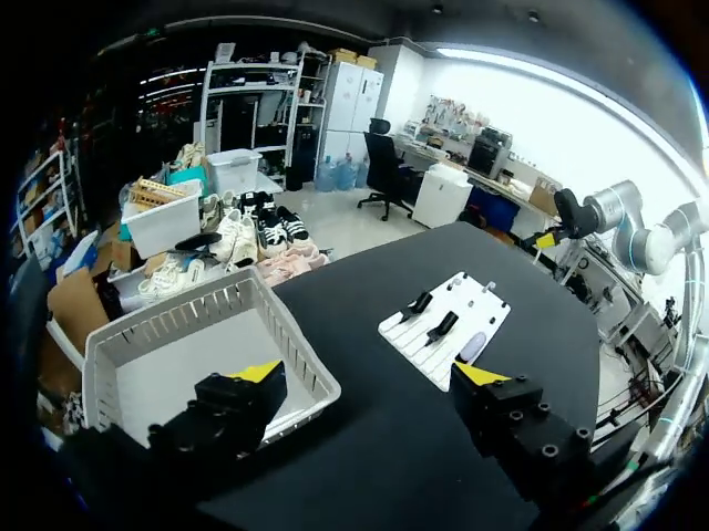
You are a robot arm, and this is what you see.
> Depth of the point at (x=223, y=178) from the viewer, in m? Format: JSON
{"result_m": 1.01}
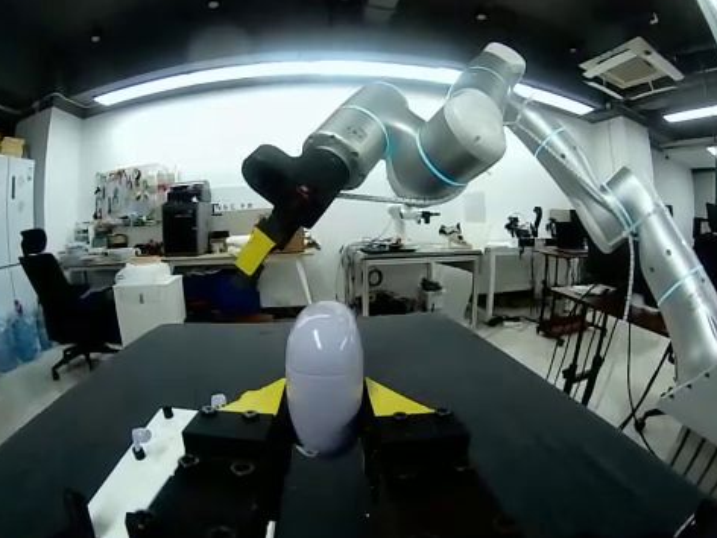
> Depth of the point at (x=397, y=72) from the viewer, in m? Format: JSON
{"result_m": 2.71}
